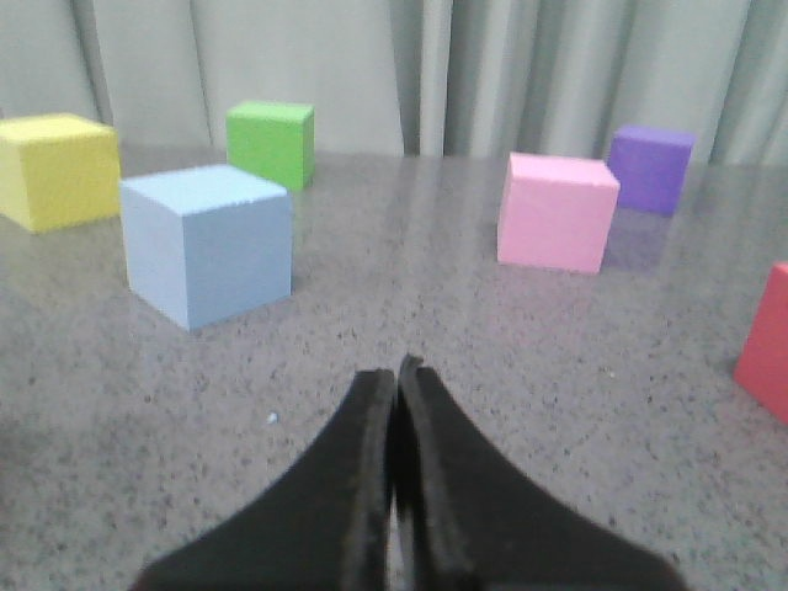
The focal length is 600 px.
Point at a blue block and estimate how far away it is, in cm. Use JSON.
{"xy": [206, 228], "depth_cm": 27.1}
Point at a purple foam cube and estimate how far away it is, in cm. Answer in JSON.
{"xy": [649, 159], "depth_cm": 49.1}
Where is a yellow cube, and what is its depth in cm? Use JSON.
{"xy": [58, 159], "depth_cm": 37.4}
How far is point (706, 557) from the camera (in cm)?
18.7
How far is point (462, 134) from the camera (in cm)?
66.3
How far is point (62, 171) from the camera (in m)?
0.38
